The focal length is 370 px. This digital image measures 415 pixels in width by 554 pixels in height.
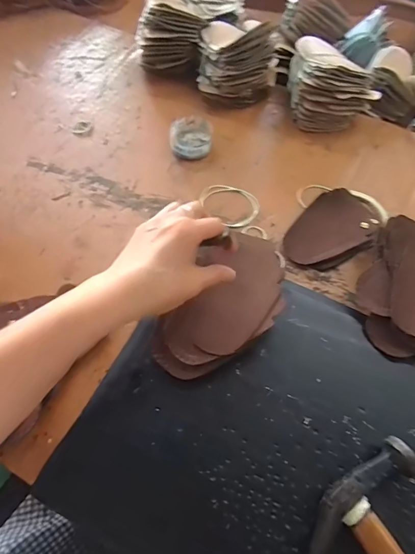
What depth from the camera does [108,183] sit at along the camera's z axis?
0.538 m

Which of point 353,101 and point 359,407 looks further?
point 353,101

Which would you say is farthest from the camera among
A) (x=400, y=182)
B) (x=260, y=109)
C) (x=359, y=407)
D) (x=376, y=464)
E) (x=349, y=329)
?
(x=260, y=109)

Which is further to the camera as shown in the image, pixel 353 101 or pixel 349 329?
pixel 353 101

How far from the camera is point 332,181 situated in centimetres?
55.2

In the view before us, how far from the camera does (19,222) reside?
0.498 m

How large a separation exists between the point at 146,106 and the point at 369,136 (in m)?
0.368

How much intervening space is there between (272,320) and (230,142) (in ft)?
1.078

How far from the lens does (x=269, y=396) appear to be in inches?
14.90

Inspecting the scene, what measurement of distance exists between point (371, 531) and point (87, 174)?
532 mm

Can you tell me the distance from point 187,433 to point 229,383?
0.063 m

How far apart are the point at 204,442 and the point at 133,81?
59.3 cm

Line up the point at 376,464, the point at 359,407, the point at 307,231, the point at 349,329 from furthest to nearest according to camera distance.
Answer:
the point at 307,231
the point at 349,329
the point at 359,407
the point at 376,464

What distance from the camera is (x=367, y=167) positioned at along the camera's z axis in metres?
0.567

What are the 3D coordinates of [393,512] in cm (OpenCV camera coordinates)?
(16.7, 21.0, 33.3)

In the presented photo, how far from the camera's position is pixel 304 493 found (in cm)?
34.0

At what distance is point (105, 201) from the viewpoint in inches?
20.53

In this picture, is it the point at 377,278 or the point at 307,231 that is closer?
the point at 377,278

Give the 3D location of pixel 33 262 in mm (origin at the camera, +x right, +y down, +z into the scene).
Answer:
(-222, -19, 475)

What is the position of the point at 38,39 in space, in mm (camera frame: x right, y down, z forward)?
(-316, -444, 696)

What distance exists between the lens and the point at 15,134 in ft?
1.867

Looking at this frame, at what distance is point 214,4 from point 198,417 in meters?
0.689

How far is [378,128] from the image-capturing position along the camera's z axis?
0.611m
